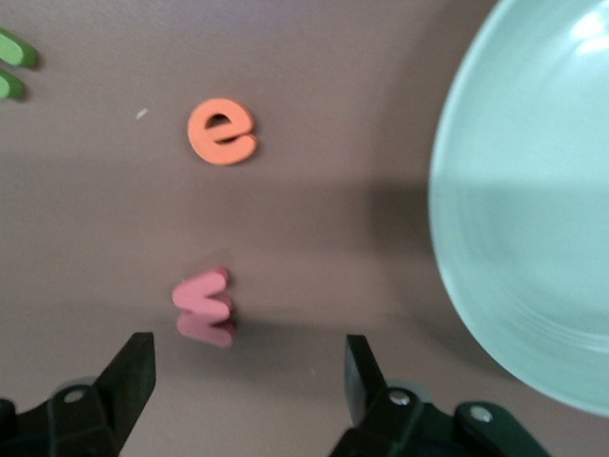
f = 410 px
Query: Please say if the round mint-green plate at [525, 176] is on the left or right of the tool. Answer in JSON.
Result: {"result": "right"}
